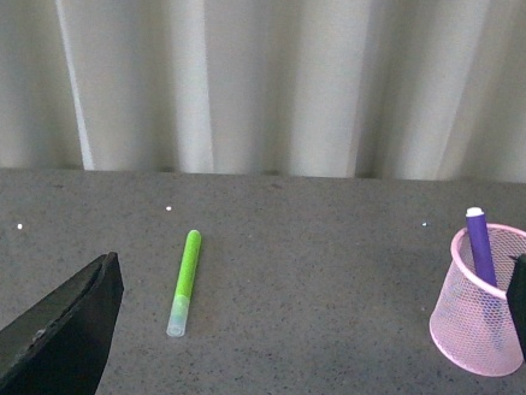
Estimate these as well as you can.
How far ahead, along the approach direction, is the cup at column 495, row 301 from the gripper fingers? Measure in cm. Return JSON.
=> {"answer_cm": 18.1}
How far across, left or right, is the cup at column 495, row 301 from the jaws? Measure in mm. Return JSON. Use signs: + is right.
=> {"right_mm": 161}
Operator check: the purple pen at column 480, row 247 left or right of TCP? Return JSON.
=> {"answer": "right"}
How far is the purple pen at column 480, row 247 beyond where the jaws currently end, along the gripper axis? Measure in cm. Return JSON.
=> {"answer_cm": 23.3}
